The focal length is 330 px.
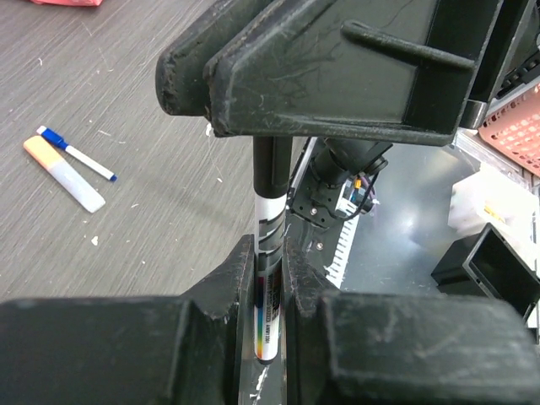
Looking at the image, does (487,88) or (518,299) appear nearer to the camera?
(487,88)

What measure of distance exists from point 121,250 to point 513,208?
725 mm

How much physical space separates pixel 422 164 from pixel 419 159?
10 millimetres

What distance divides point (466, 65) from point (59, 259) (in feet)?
1.402

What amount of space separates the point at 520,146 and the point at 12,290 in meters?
0.956

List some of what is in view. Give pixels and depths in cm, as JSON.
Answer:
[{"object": "white pen", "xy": [268, 312], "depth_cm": 12.9}, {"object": "orange-ended pen", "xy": [66, 175], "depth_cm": 40.0}, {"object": "black cap", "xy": [272, 164], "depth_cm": 10.0}, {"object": "slim blue-tipped pen", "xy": [78, 154], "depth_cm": 42.3}]

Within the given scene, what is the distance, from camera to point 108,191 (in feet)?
1.403

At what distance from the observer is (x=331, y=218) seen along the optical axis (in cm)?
53.2

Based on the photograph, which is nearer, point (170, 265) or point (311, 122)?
point (311, 122)

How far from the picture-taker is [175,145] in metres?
0.487

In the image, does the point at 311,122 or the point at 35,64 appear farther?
the point at 35,64

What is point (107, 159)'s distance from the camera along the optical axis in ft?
1.451

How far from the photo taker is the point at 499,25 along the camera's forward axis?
10.5cm

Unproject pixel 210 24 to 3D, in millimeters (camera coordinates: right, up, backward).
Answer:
(-12, 37, -68)

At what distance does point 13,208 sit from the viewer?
1.247 ft

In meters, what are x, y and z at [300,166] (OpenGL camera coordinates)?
(0.051, 0.062, -0.549)

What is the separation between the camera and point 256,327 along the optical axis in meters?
0.135

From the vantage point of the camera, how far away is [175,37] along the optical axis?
1.842ft
